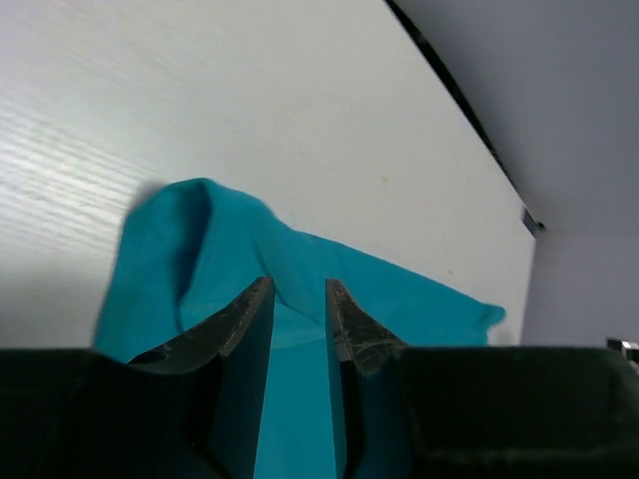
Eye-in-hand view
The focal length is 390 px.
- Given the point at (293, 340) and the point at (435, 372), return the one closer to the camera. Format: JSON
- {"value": "point at (435, 372)"}
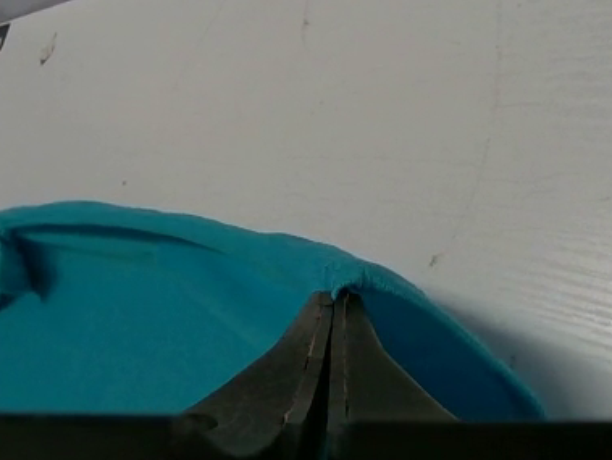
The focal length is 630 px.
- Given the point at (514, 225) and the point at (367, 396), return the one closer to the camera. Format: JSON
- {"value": "point at (367, 396)"}
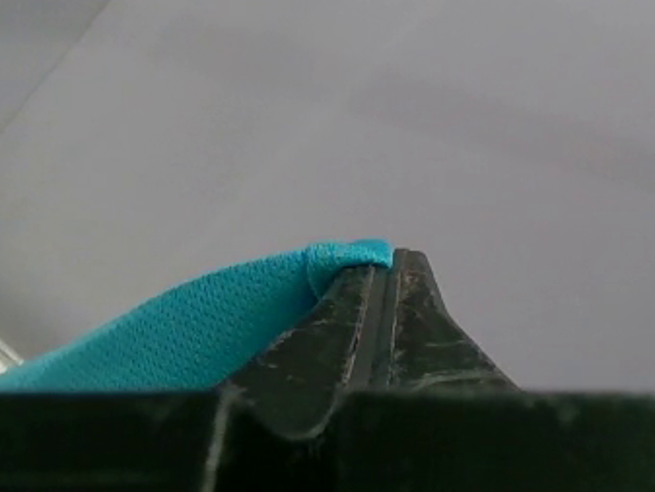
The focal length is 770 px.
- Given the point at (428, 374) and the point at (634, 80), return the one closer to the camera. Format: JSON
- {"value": "point at (428, 374)"}
